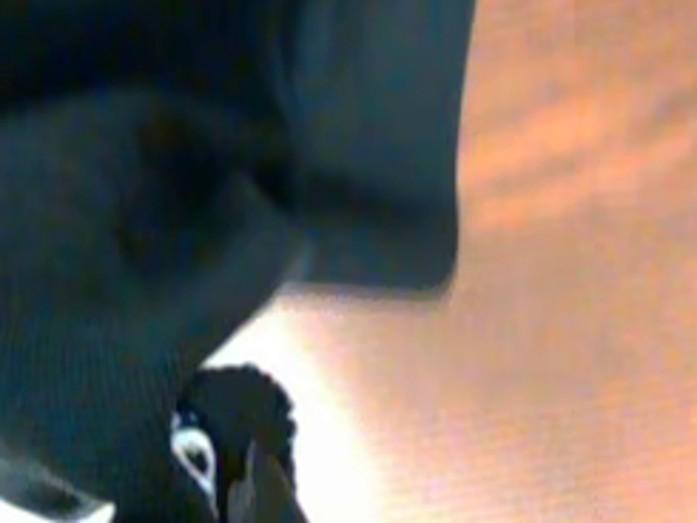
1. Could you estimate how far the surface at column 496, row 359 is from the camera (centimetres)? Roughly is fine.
38 cm.
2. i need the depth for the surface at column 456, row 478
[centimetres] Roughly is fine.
38 cm.
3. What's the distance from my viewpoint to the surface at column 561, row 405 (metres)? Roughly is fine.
0.38 m.
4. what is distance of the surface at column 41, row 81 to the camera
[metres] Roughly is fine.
0.30 m.
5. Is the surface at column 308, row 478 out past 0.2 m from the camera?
Yes.
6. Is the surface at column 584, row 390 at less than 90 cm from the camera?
Yes.
